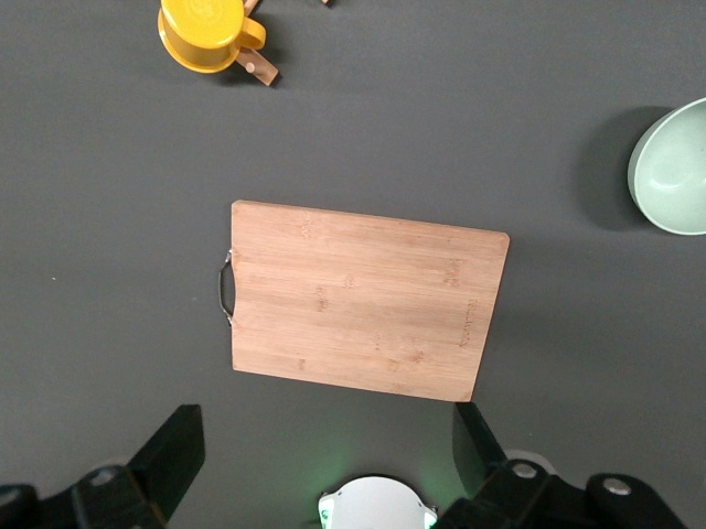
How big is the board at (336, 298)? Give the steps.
Physical span ≈ 32.8 cm
Opposite edges: (234, 285), (491, 319)
Span in pixels = sqrt((491 - 234)^2 + (319 - 285)^2) = 259 px
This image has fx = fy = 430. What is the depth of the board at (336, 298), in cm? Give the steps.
Distance from the camera = focal length * physical span / span in pixels = 430 * 32.8 / 259 = 54.5 cm
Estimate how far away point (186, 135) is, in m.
0.496
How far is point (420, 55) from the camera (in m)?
0.447
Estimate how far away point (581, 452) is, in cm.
59.6
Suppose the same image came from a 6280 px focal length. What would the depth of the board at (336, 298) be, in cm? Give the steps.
Distance from the camera = focal length * physical span / span in pixels = 6280 * 32.8 / 259 = 795.3 cm
